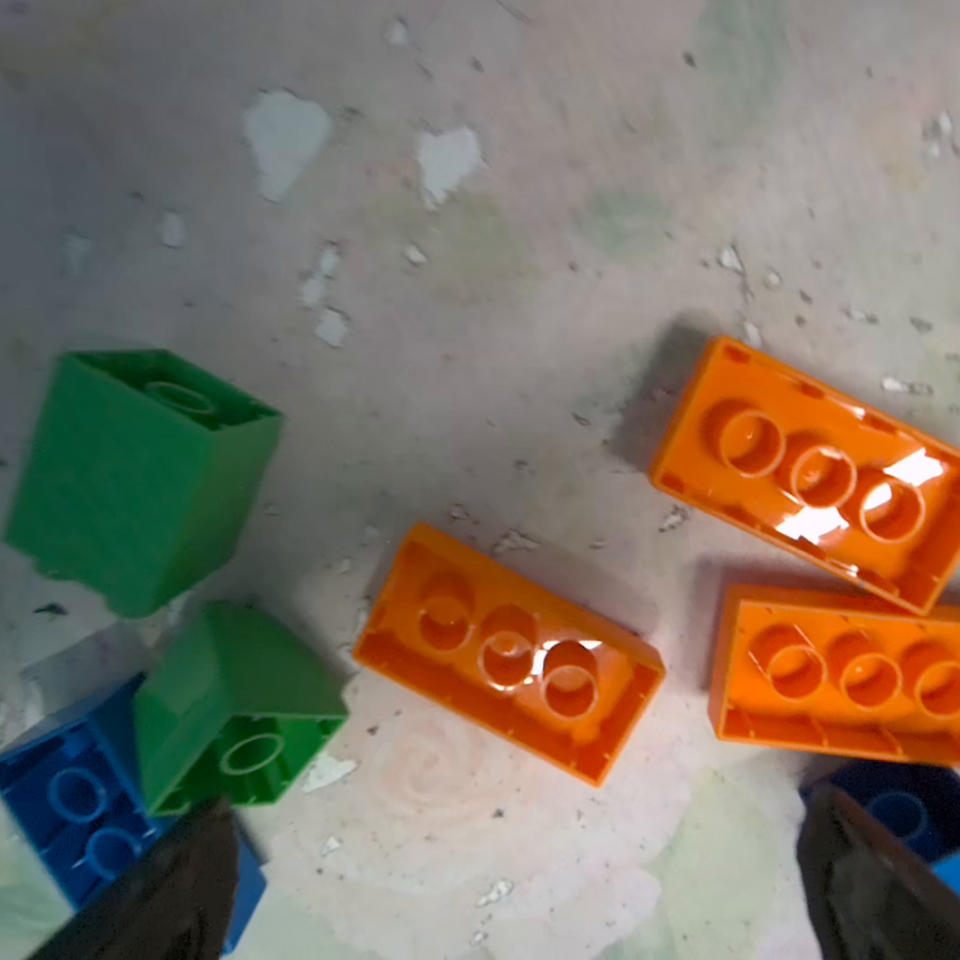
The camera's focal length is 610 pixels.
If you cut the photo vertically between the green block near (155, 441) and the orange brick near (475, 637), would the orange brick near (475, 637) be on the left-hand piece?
no
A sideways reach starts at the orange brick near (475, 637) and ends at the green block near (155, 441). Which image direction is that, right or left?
left
